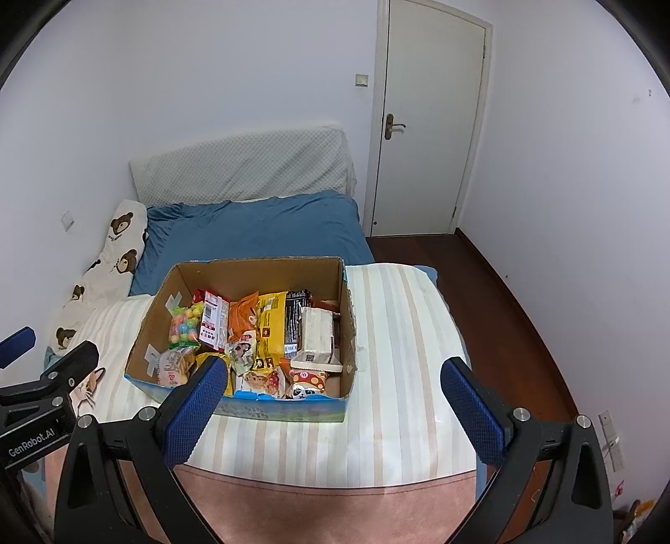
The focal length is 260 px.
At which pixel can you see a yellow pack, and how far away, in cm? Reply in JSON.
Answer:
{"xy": [270, 322], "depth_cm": 51.9}

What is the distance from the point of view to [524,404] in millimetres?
1016

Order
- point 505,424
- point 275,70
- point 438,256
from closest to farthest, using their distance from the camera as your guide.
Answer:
point 505,424
point 275,70
point 438,256

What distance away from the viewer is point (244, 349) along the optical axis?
482 millimetres

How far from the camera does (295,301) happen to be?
53.5 cm

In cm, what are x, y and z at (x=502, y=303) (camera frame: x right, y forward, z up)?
(119.9, 150.7, -14.3)

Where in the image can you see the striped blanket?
(398, 334)

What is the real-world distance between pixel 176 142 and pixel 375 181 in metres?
1.365

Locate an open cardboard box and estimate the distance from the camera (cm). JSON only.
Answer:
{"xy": [154, 317], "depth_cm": 47.7}

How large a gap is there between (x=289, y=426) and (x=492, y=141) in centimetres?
191.3

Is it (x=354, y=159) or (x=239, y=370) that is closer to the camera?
(x=239, y=370)

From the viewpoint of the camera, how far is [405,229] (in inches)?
75.45

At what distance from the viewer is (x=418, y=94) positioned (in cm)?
127.1

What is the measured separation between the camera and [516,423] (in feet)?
0.214

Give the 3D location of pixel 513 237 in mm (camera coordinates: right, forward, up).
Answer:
(1213, 1377, 294)

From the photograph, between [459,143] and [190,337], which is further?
[459,143]

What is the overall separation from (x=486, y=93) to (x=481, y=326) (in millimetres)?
1569

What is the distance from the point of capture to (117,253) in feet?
3.391

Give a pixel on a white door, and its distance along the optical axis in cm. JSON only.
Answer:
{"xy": [431, 121], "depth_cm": 138.6}

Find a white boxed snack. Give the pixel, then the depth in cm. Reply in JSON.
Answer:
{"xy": [316, 334], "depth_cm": 44.8}

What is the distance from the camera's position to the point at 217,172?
143.1 cm

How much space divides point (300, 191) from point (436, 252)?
109.5 centimetres
